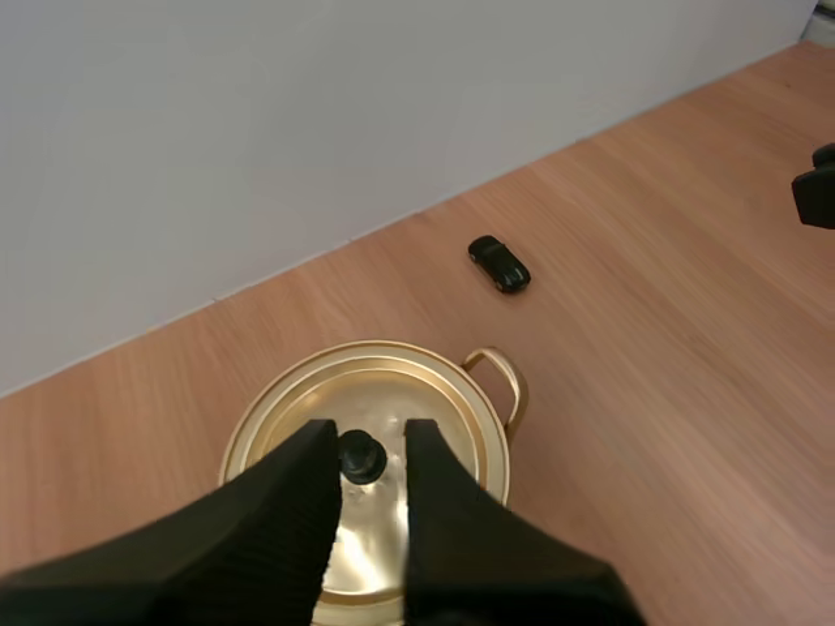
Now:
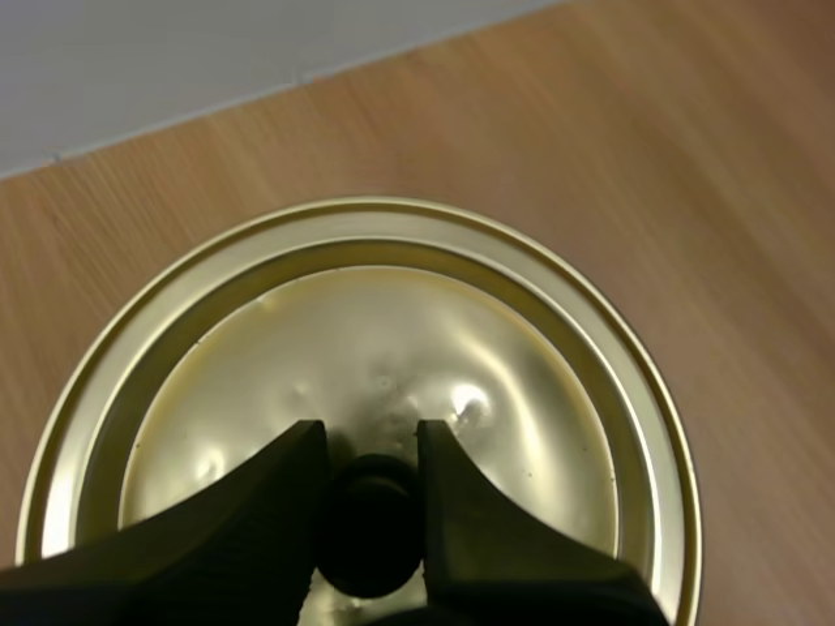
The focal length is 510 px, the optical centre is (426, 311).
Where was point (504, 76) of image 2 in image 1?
[481, 218]
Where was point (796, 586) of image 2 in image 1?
[710, 549]
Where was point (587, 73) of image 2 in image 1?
[540, 207]
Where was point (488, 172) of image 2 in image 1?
[469, 279]
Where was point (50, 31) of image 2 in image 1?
[217, 236]
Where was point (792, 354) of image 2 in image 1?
[705, 379]
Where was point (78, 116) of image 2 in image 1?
[227, 276]
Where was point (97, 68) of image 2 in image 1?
[237, 250]
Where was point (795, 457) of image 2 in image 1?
[708, 454]
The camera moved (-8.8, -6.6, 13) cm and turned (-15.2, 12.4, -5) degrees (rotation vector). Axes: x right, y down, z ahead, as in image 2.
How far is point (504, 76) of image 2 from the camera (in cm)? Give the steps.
Same point in image 1: (481, 218)
Lens distortion: small
With the camera's turn undone = (481, 218) rotated by (15.2, -12.4, 5) degrees = (385, 68)
Shift in x = 385 - 504 = -119 px
Pixels from centre = 385 - 426 = -41 px
Depth = (focal length × move right - pixels from centre × move ahead) / shift = (510 × (-8.8) - (-41) × 13) / (-119) = (-4488 - (-533)) / (-119) = -3955 / (-119) = 33.2 cm
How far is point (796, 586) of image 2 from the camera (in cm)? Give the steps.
Same point in image 1: (710, 549)
Lens distortion: small
With the camera's turn undone = (710, 549) rotated by (15.2, -12.4, 5) degrees = (550, 402)
Shift in x = 550 - 796 = -246 px
Pixels from centre = 550 - 426 = 124 px
Depth = (focal length × move right - pixels from centre × move ahead) / shift = (510 × (-8.8) - 124 × 13) / (-246) = (-4488 - 1612) / (-246) = -6100 / (-246) = 24.8 cm
